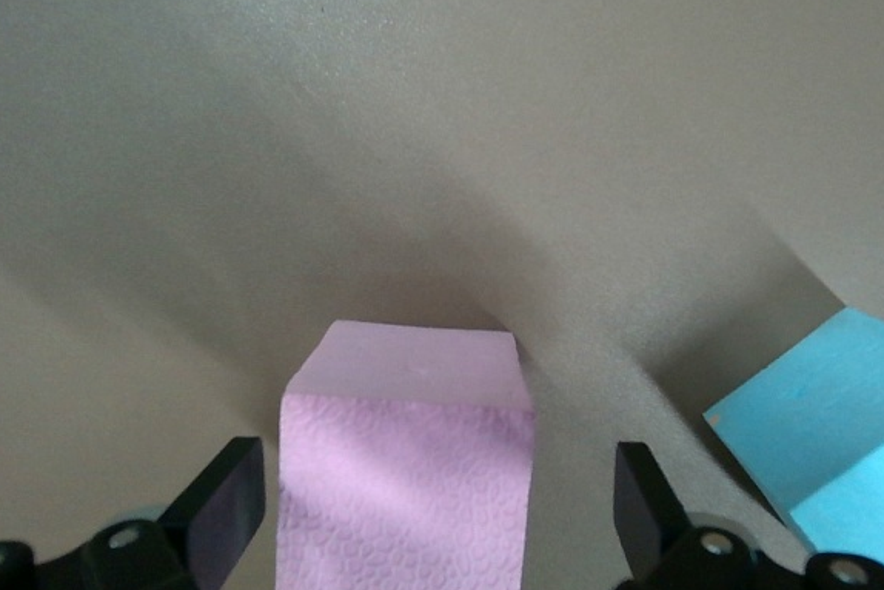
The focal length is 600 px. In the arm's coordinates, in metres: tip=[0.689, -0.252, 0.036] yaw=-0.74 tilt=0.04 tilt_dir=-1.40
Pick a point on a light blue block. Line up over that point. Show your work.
Light blue block: at (852, 416)
Where the gripper would land: (440, 471)
Offset right in the image ≈ 0.113 m
Offset up in the image ≈ 0.015 m
Image right, in the arm's axes = (cos(yaw), sin(yaw)) = (cos(-0.74), sin(-0.74)) = (0.738, -0.674)
Image up, in the arm's axes = (-sin(yaw), cos(yaw)) = (0.674, 0.738)
Move = offset right · image right + offset up · image up = 0.113 · (0.738, -0.674) + 0.015 · (0.674, 0.738) = (0.094, -0.065) m
New position = tip + move = (0.689, -0.252) + (0.094, -0.065) = (0.783, -0.317) m
Length of the move = √(0.094² + (-0.065)²) = 0.114 m
Lined up to begin with (within 0.02 m)? 0.114 ≥ 0.02, so no
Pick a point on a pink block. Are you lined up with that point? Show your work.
Pink block: at (410, 487)
Where the gripper would land: (440, 471)
Offset right in the image ≈ -0.005 m
Offset up in the image ≈ 0.010 m, ignoring height (the point only appears below the landing spot because of the viewpoint)
Image right, in the arm's axes = (cos(yaw), sin(yaw)) = (cos(-0.74), sin(-0.74)) = (0.738, -0.674)
Image up, in the arm's axes = (-sin(yaw), cos(yaw)) = (0.674, 0.738)
Move = offset right · image right + offset up · image up = -0.005 · (0.738, -0.674) + 0.010 · (0.674, 0.738) = (0.003, 0.011) m
New position = tip + move = (0.689, -0.252) + (0.003, 0.011) = (0.692, -0.241) m
Length of the move = √(0.003² + 0.011²) = 0.011 m
Lined up (within 0.02 m)? 0.011 < 0.02, so yes
